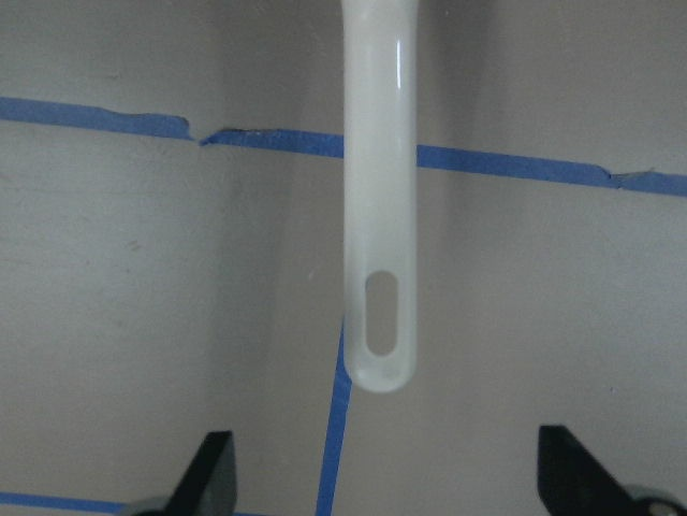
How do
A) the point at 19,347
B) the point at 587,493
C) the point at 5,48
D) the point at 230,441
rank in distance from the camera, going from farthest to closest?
the point at 19,347
the point at 5,48
the point at 230,441
the point at 587,493

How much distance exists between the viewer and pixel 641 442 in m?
0.29

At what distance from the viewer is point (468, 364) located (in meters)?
0.27

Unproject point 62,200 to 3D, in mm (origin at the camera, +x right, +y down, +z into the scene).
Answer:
(-134, -27, 236)

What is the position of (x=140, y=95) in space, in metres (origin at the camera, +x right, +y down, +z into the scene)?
(-0.090, -0.071, 0.218)

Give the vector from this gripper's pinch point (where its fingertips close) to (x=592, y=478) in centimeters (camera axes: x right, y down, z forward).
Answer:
(4.5, -0.7, -4.6)

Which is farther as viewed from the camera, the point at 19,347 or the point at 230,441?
the point at 19,347

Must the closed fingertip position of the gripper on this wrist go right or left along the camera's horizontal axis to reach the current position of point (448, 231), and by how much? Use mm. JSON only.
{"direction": "right", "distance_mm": 38}

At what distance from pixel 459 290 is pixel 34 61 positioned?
220mm

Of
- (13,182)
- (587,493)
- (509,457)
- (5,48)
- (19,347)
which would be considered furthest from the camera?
(509,457)

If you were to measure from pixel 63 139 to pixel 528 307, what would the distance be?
0.778ft

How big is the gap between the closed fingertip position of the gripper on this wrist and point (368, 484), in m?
0.17

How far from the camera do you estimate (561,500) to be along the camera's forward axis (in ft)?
0.42

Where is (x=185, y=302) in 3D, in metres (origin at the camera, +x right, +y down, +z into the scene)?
(-0.083, 0.023, 0.257)

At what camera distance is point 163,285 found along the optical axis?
0.831 feet

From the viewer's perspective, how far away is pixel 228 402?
0.924ft

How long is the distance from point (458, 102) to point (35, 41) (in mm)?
182

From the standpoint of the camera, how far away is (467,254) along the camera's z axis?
245mm

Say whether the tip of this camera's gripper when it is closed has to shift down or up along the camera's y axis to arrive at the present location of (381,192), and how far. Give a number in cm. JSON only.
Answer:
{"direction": "up", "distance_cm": 7.8}

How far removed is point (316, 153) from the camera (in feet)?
0.74

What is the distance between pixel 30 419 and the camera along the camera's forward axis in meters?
0.29

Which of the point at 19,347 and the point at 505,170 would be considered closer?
the point at 505,170

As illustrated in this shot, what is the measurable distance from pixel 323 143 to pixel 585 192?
4.88 inches

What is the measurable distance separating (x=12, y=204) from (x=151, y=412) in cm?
13.2

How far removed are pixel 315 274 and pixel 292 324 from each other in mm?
31

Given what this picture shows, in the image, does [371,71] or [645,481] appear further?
[645,481]

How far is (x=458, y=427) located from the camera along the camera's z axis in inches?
11.30
